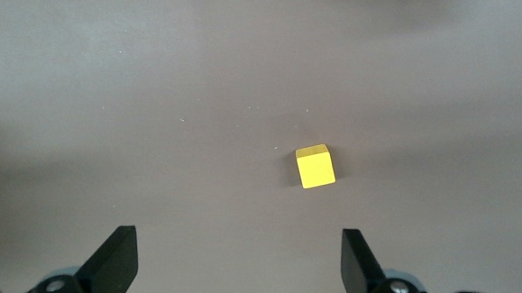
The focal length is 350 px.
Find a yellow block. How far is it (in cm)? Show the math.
Position in the image: (314, 159)
Endpoints: (311, 147), (319, 185)
Size in pixels = √((319 - 311)² + (185 - 147)²) = 39 px
Real size ≈ 5.8 cm
Distance from the camera = focal length · real size / size in pixels = 350 · 5.8 / 39 = 52.1 cm
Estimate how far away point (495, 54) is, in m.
0.527
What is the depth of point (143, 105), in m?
0.563
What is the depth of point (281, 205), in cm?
58.2
